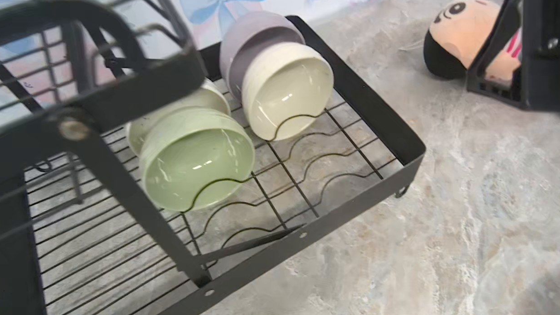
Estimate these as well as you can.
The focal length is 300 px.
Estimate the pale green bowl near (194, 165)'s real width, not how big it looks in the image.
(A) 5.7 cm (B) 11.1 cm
B
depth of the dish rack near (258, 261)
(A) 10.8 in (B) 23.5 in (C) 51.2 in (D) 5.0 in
A
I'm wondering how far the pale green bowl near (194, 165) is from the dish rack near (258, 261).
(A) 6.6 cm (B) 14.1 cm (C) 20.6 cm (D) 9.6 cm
B
